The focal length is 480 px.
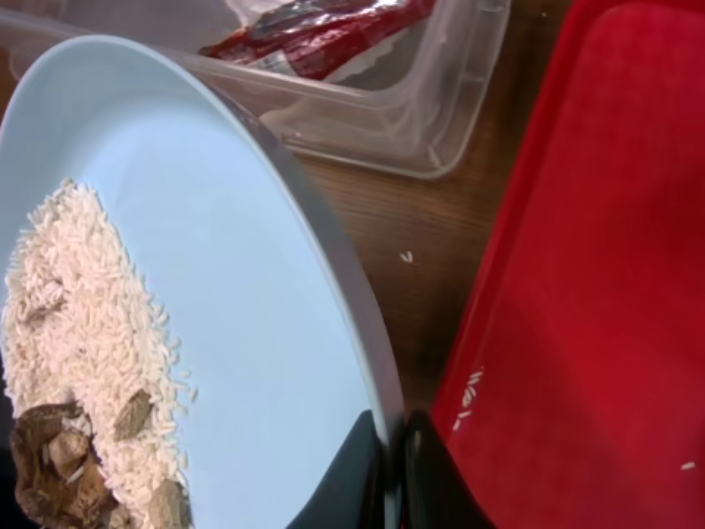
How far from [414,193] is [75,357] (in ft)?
0.631

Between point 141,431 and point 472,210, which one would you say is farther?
point 472,210

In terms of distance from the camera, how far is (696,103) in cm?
25.3

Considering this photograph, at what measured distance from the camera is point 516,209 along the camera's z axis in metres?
0.264

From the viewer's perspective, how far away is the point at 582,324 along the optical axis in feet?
0.836

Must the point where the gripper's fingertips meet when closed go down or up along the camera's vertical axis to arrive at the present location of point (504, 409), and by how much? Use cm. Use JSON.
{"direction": "down", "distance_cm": 4.7}

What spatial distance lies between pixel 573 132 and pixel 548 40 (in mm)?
62

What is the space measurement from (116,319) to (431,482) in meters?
0.132

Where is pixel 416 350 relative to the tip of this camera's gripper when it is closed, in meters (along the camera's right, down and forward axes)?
(0.029, 0.016, 0.182)

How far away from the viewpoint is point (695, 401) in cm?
23.7

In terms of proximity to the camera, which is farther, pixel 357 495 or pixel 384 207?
pixel 384 207

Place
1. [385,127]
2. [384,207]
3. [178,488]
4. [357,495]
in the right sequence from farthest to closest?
1. [384,207]
2. [385,127]
3. [178,488]
4. [357,495]

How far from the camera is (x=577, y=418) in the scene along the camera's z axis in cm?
25.0

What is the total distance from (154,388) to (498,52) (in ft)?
0.843

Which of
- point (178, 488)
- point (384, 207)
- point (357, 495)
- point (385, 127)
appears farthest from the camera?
point (384, 207)

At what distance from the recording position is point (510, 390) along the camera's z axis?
0.260 metres

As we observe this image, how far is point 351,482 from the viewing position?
0.213 feet

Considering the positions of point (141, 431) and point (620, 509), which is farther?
point (620, 509)

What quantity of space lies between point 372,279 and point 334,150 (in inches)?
3.26

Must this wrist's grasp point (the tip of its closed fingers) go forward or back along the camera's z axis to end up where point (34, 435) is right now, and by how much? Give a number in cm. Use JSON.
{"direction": "forward", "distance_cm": 6.7}

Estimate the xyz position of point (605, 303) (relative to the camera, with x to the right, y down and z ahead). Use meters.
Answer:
(0.142, 0.022, 0.253)

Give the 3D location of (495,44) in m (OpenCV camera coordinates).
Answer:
(0.087, -0.133, 0.280)

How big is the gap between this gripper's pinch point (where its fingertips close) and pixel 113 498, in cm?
11.3

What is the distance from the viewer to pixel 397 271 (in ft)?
0.935

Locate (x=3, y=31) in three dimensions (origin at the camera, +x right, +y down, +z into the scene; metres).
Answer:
(-0.186, -0.125, 0.273)

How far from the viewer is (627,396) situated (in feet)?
0.804

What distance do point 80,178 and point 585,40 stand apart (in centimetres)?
27.3
